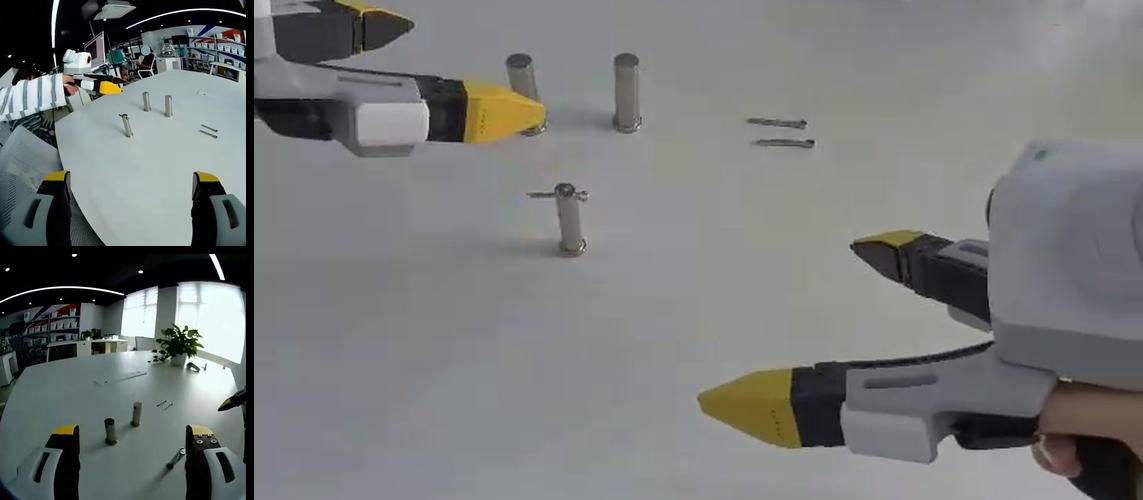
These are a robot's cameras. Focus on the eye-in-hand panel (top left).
Q1. In terms of distance to the camera, which is greater: the spot at x=88, y=142 or the spot at x=204, y=66? Use a full sentence.
A1. Comparing the spot at x=204, y=66 and the spot at x=88, y=142, the more distant object is the spot at x=204, y=66.

Q2. I want to know how far the spot at x=203, y=66 is from the camera. Answer in a sentence.
A2. The camera's distance to the spot at x=203, y=66 comes out to 305.4 cm.

Q3. How far is the spot at x=204, y=66 away from the spot at x=131, y=162? Use a full sentence.
A3. Measured point to point, the spot at x=204, y=66 and the spot at x=131, y=162 are 492.6 cm apart.

Q4. Answer this for the image: the spot at x=131, y=162 closer to the camera than the spot at x=68, y=161?
A4. Yes

